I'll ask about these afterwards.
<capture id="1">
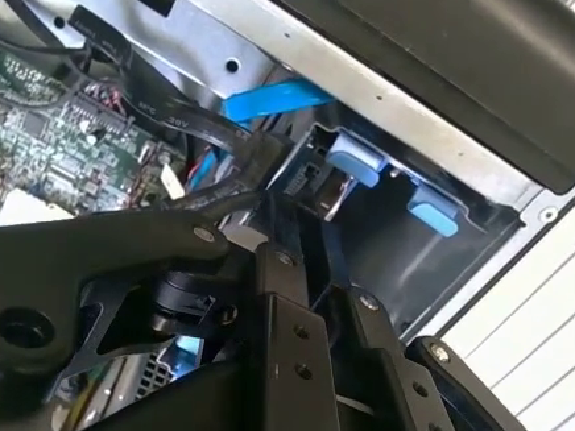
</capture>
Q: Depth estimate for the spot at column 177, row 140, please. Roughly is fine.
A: 304 millimetres
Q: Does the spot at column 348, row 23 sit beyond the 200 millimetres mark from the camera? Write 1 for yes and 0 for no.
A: 0
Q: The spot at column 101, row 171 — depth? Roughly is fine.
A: 310 millimetres
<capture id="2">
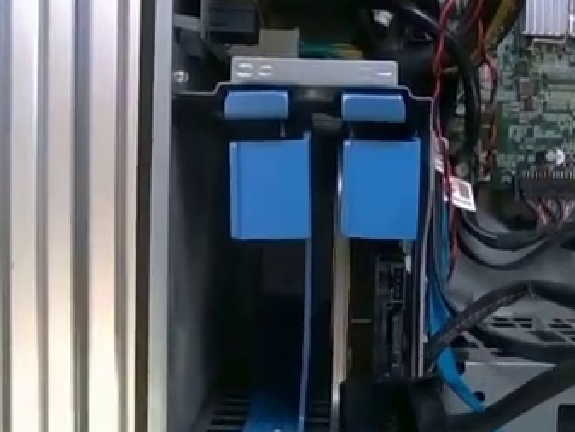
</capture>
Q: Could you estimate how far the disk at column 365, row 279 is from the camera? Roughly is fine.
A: 186 millimetres
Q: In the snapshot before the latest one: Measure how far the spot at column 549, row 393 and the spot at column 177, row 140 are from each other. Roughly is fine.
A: 337 millimetres
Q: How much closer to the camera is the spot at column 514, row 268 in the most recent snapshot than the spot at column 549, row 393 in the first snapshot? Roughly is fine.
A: 77 millimetres
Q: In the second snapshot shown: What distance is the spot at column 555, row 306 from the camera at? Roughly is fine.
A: 322 millimetres
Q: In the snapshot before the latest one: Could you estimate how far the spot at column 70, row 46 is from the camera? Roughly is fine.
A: 286 millimetres
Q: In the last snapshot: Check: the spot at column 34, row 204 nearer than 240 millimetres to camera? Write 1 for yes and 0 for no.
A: 0
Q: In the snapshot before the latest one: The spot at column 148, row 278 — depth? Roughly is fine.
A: 100 millimetres
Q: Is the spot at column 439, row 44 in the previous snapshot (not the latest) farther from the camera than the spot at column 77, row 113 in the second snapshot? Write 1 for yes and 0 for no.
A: 0
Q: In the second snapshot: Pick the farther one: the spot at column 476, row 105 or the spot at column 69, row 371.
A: the spot at column 69, row 371
